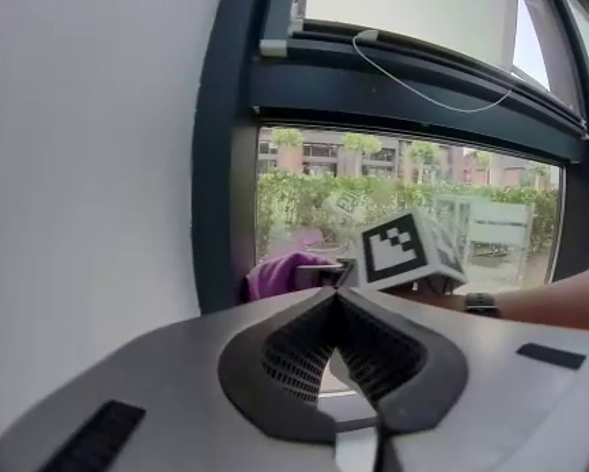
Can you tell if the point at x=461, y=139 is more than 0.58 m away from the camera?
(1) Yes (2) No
2
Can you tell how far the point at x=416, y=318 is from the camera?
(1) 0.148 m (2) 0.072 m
2
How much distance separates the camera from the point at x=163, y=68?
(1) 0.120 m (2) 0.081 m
1
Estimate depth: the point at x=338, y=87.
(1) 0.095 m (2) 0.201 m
2
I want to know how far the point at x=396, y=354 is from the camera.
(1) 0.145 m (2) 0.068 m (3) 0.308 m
2
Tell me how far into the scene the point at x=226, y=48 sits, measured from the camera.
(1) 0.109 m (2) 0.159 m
2
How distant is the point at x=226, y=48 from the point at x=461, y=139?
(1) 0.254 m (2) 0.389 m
2
